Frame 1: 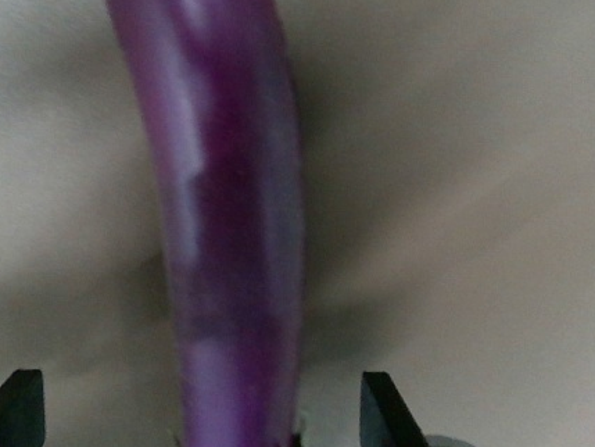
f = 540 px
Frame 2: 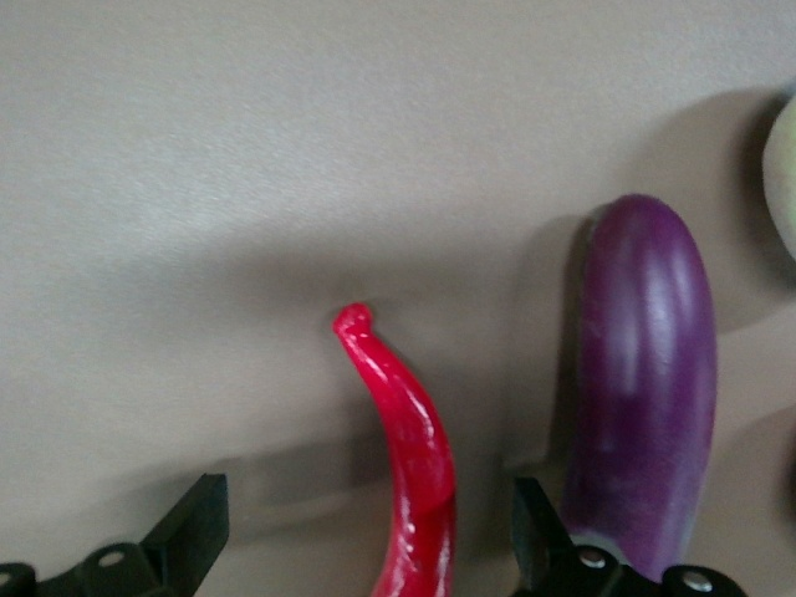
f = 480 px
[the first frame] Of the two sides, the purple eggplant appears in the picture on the left.
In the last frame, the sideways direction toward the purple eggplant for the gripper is right.
